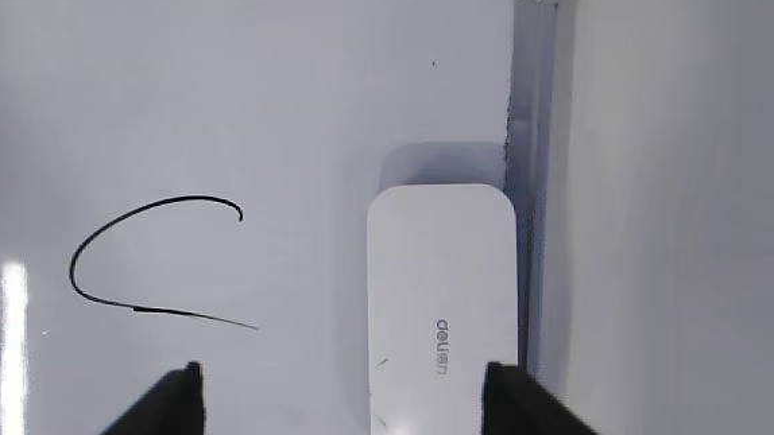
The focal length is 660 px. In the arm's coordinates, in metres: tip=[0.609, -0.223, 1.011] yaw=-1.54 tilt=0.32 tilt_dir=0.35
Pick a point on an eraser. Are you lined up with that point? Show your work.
Eraser: pixel (441, 330)
Going straight down, the gripper lands at: (369, 286)
Offset right in the picture ≈ 0.029 m
Offset up in the picture ≈ -0.018 m
Picture right, in the arm's axes = (cos(yaw), sin(yaw)) = (cos(-1.54), sin(-1.54)) = (0.031, -1.000)
Picture up, in the arm's axes = (-sin(yaw), cos(yaw)) = (1.000, 0.031)
Move = offset right × picture right + offset up × picture up = 0.029 × (0.031, -1.000) + (-0.018) × (1.000, 0.031) = (-0.017, -0.030) m
Goal = tip + move = (0.609, -0.223) + (-0.017, -0.030) = (0.592, -0.253) m
Length of the move = √((-0.017)² + (-0.030)²) = 0.034 m
Lined up (within 0.02 m)? 0.034 ≥ 0.02, so no
